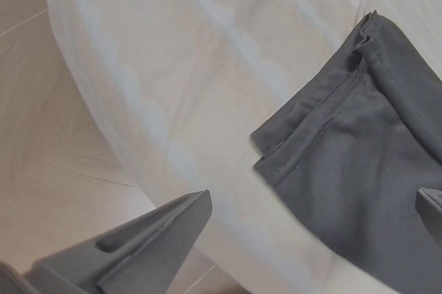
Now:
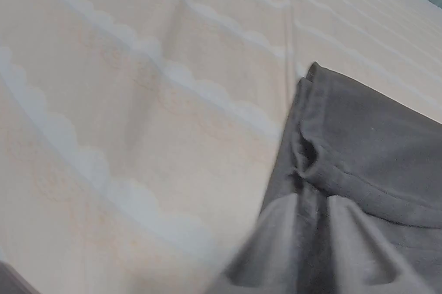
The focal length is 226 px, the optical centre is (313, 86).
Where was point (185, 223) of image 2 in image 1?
[273, 67]
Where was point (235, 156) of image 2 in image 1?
[312, 47]
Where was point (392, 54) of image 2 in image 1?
[439, 43]
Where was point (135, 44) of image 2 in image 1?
out of view
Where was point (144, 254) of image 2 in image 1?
[241, 73]
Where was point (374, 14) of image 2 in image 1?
[436, 9]
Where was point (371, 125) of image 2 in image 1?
[405, 72]
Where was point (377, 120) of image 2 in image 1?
[410, 72]
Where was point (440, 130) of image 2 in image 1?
out of view
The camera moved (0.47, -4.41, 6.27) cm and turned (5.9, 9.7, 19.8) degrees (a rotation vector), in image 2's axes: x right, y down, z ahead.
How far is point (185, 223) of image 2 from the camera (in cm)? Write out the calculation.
Same point in image 1: (273, 67)
Lens distortion: too large to triangulate
Depth by eye ≈ 8.2 cm
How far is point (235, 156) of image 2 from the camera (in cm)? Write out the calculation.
Same point in image 1: (312, 47)
Lens distortion: too large to triangulate
Depth by eye ≈ 11.5 cm
